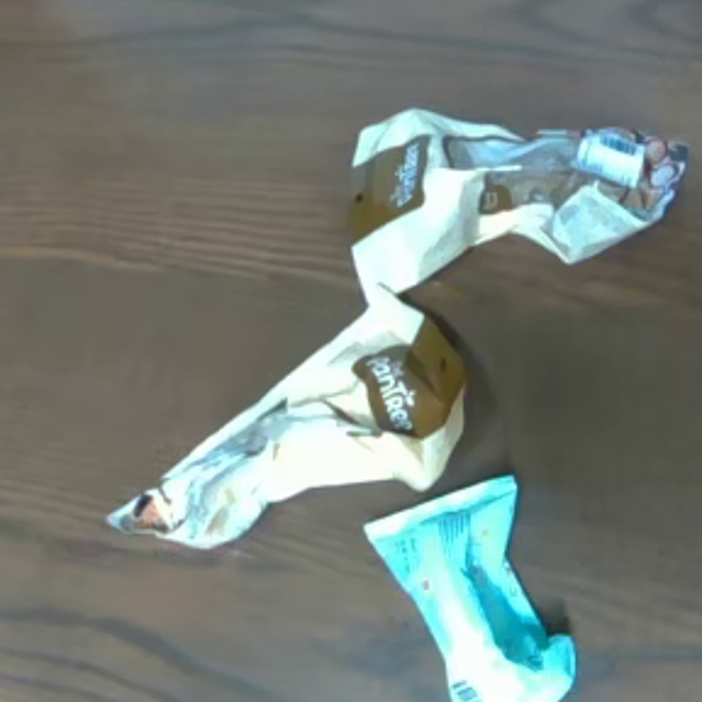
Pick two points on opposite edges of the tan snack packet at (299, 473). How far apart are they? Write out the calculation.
True span: about 17.5 cm
Edge pixels: (217, 545), (449, 344)
Span in pixels = sqrt((449 - 217)^2 + (545 - 344)^2) = 307 px
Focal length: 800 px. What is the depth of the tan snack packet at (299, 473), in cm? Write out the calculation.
Depth = focal length * true span / span in pixels = 800 * 17.5 / 307 = 45.6 cm
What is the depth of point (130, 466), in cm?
50.7
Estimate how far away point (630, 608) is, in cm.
41.1
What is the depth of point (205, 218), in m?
0.583
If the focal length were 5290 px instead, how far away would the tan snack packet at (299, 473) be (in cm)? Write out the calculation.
Depth = focal length * true span / span in pixels = 5290 * 17.5 / 307 = 301.5 cm
